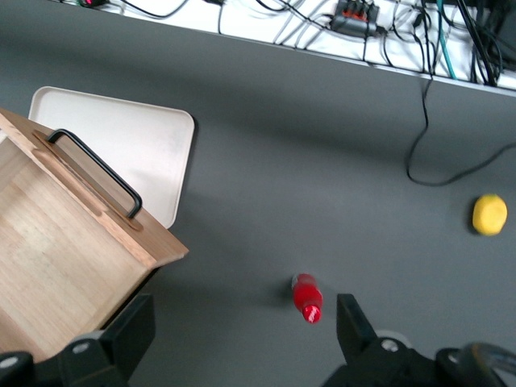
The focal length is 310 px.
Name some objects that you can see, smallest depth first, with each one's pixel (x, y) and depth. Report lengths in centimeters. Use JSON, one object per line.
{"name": "wooden box", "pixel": [71, 253], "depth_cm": 47.9}
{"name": "red bottle", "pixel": [307, 297], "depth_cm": 52.4}
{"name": "yellow lemon", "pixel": [489, 214], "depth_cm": 61.5}
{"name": "white tray", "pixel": [148, 146], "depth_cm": 69.2}

